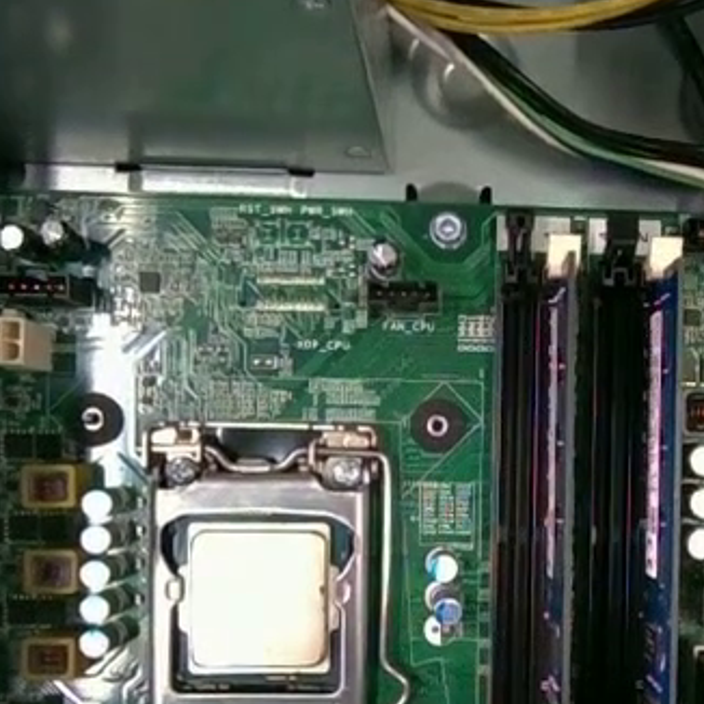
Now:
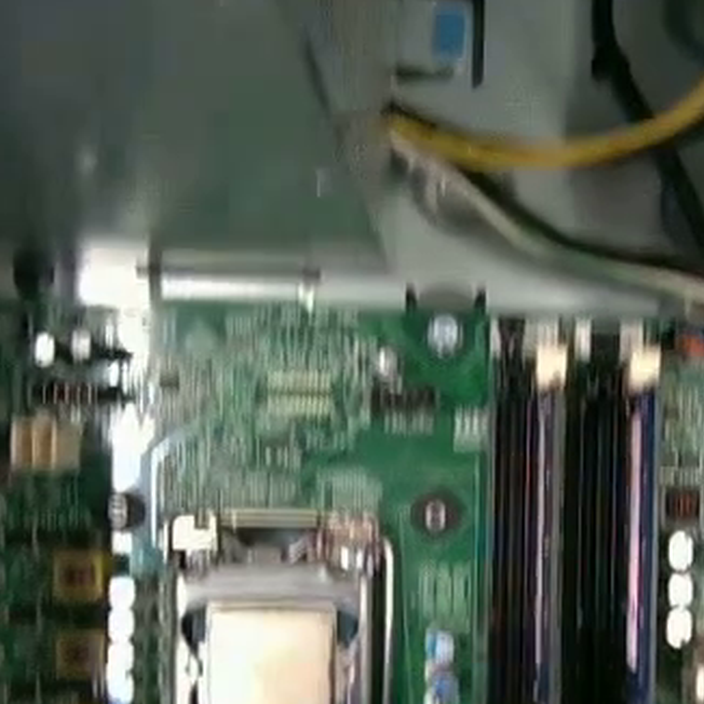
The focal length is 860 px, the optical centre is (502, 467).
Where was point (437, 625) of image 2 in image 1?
[439, 544]
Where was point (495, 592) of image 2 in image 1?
[502, 509]
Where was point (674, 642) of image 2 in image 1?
[698, 557]
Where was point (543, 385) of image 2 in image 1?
[554, 277]
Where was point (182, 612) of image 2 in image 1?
[162, 529]
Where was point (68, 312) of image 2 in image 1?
[39, 200]
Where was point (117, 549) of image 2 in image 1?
[92, 459]
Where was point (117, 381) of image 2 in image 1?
[92, 273]
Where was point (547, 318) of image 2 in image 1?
[558, 213]
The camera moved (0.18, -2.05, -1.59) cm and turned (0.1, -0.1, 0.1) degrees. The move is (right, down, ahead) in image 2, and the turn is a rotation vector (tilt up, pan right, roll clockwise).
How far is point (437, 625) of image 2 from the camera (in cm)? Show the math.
In image 1: (439, 544)
Lens distortion: small
With the camera's turn undone = (439, 544) rotated by (-0.1, 0.1, -0.1) degrees = (441, 546)
Parallax in y = 546 - 625 = -79 px
Pixels from centre = 546 - 467 = 79 px
Depth = (focal length × move down - pixels from centre × move ahead) / parallax = (860 × (-2.05) - 79 × (-1.59)) / (-79) = (-1763 - (-125.61)) / (-79) = -1637.39 / (-79) = 20.7 cm
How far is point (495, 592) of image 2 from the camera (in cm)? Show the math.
In image 1: (502, 509)
Lens distortion: small
With the camera's turn undone = (502, 509) rotated by (-0.1, 0.1, -0.1) degrees = (504, 511)
Parallax in y = 511 - 592 = -81 px
Pixels from centre = 511 - 467 = 44 px
Depth = (focal length × move down - pixels from centre × move ahead) / parallax = (860 × (-2.05) - 44 × (-1.59)) / (-81) = (-1763 - (-69.96)) / (-81) = -1693.04 / (-81) = 20.9 cm
